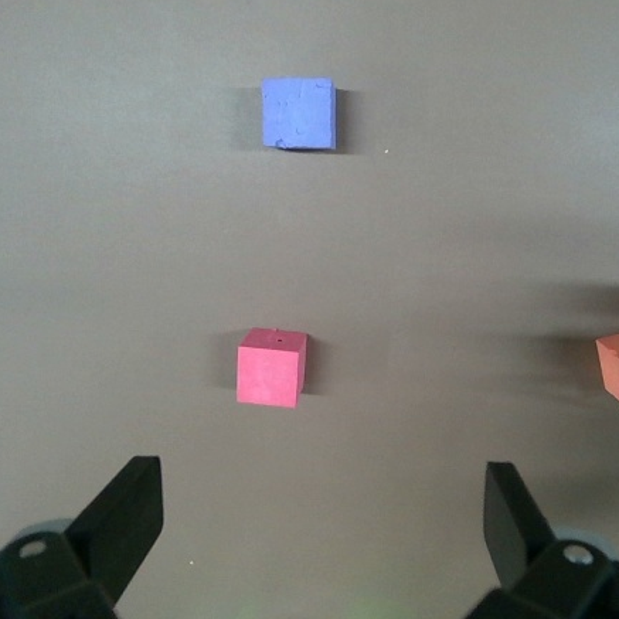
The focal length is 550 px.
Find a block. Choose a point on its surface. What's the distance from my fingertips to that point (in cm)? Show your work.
Where the fingertips would meet: at (324, 492), depth ≈ 16.4 cm
Block: at (299, 105), depth ≈ 48.3 cm
Forward = object depth - fingertip depth = 48.3 - 16.4 = 31.9 cm
Right of the fingertips ≈ -4.2 cm
Down from the fingertips ≈ -22.0 cm
Straight-line distance = √(forward² + right² + down²) = √(31.9² + (-4.2)² + (-22.0)²) = 39.0 cm
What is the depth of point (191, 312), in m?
0.588
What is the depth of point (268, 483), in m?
0.629
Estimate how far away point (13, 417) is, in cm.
62.2
